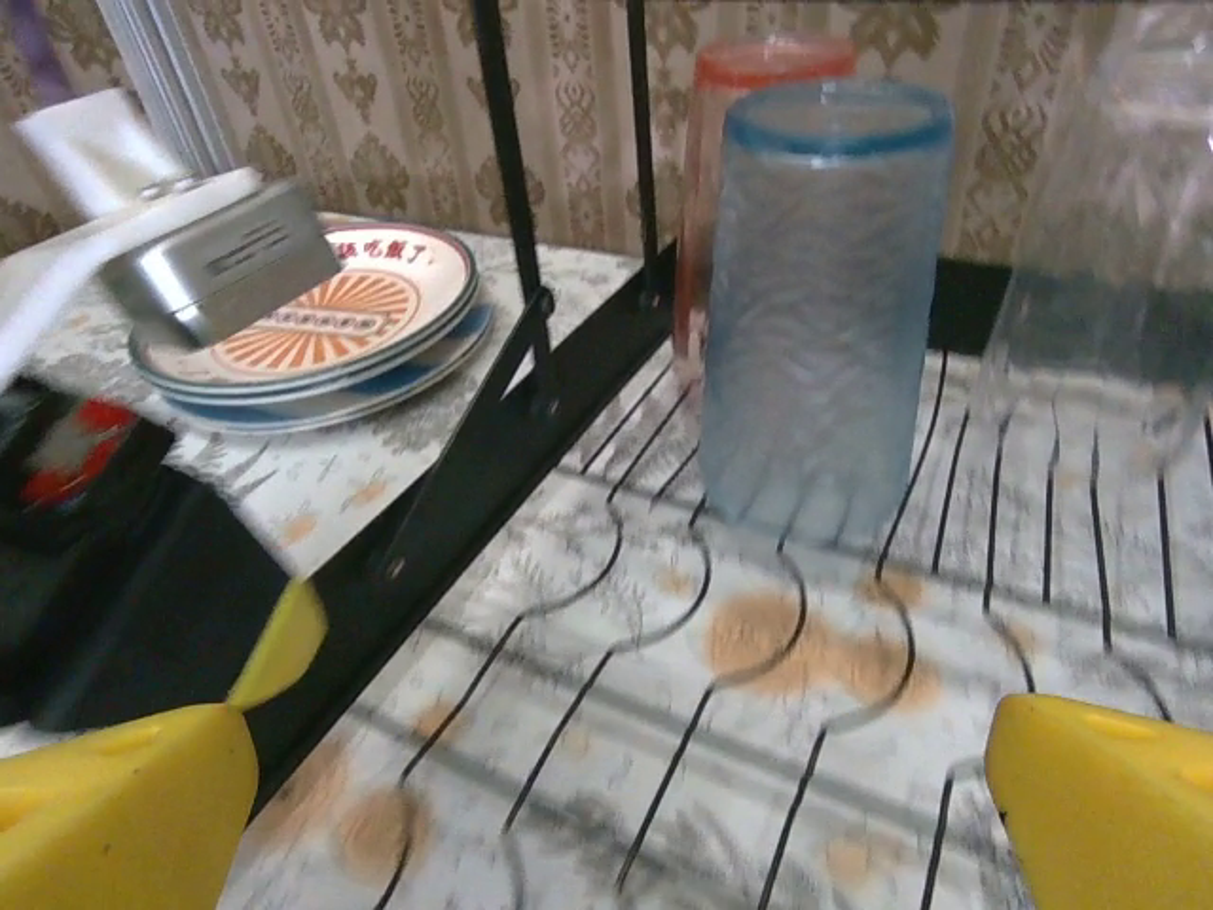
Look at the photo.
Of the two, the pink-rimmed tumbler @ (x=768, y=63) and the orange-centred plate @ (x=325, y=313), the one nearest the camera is the pink-rimmed tumbler.
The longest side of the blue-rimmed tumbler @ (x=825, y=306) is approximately 17.2 centimeters.
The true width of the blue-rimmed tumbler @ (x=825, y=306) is 7.3 centimeters.
